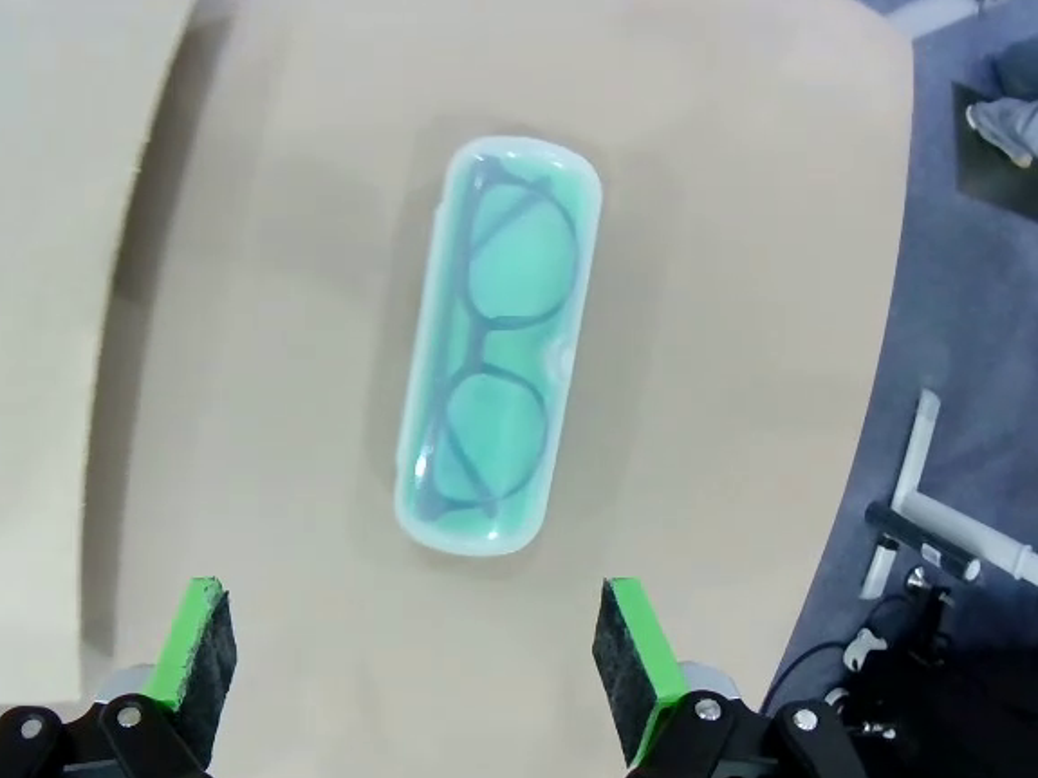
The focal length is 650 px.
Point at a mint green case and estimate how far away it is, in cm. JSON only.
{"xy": [519, 213], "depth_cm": 23.3}
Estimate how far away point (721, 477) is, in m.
0.28
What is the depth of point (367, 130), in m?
0.25
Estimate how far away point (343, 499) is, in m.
0.27
